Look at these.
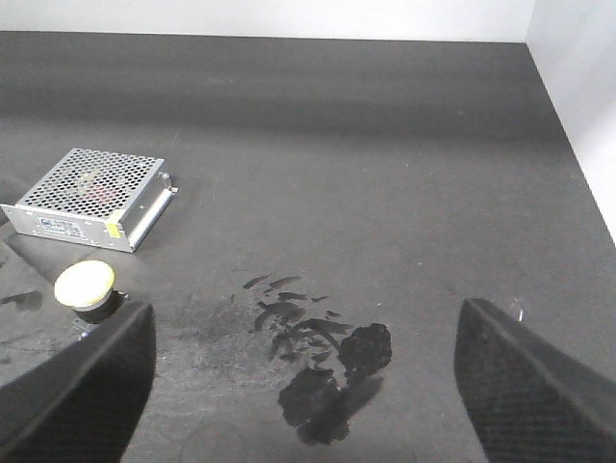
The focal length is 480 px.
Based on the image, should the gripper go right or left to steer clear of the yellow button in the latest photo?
right
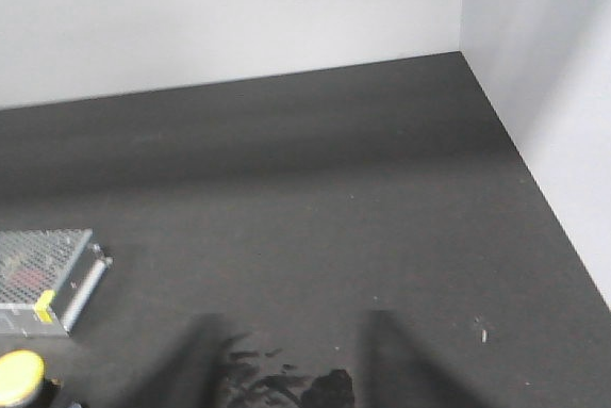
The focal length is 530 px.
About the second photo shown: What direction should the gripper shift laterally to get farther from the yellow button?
right
